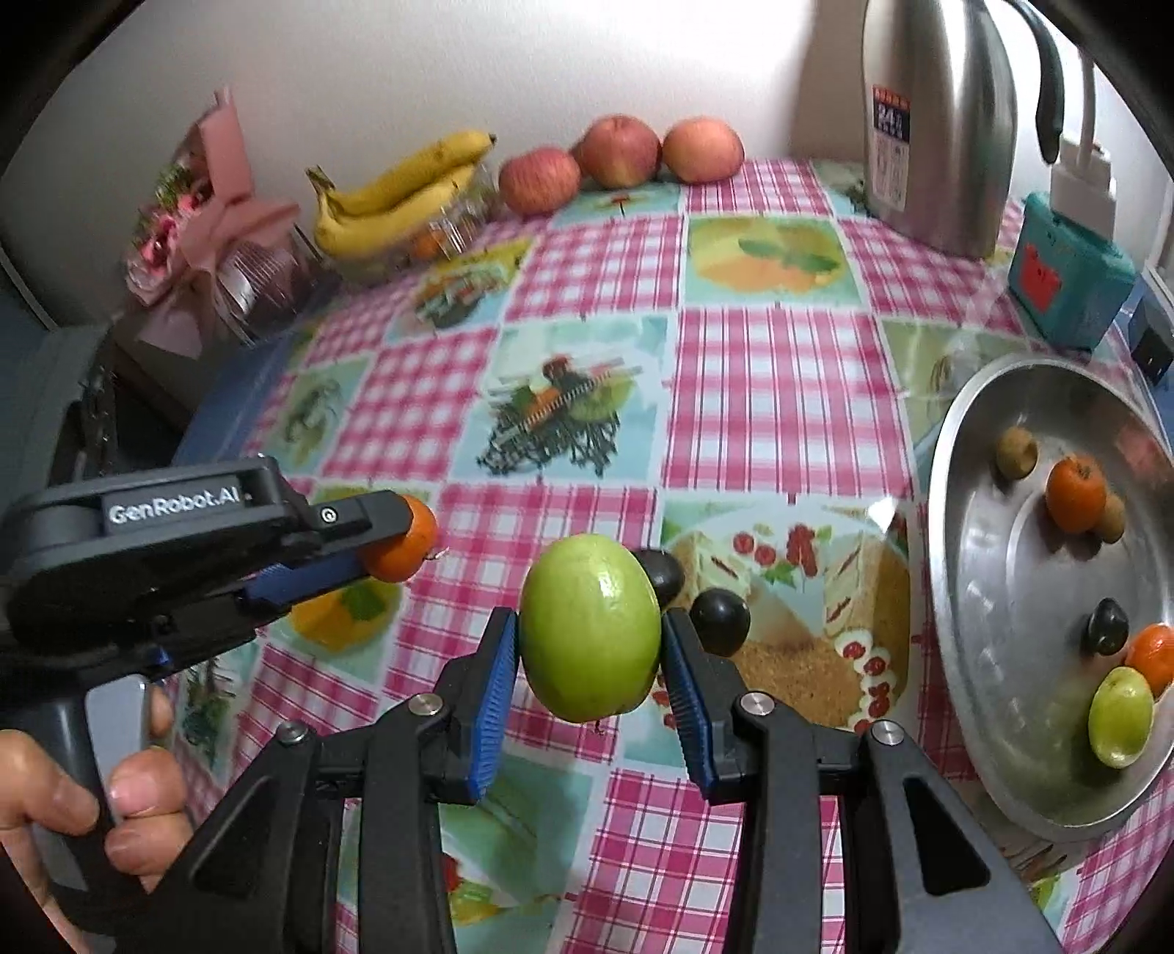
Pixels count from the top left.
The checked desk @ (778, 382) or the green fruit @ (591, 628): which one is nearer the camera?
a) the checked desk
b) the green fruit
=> b)
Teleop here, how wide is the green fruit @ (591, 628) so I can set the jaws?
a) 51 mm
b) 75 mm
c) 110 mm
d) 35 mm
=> d)
